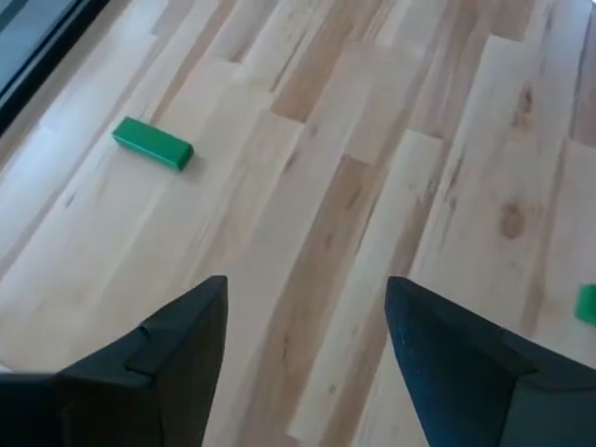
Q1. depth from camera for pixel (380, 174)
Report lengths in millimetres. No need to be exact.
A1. Roughly 364 millimeters

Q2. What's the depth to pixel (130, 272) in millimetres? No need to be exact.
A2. Roughly 330 millimeters

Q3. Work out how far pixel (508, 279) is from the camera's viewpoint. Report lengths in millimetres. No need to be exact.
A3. Roughly 326 millimeters

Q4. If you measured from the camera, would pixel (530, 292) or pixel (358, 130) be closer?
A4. Pixel (530, 292)

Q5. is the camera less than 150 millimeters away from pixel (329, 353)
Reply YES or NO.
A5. NO

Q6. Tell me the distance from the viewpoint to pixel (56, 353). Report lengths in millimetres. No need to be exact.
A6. Roughly 304 millimeters

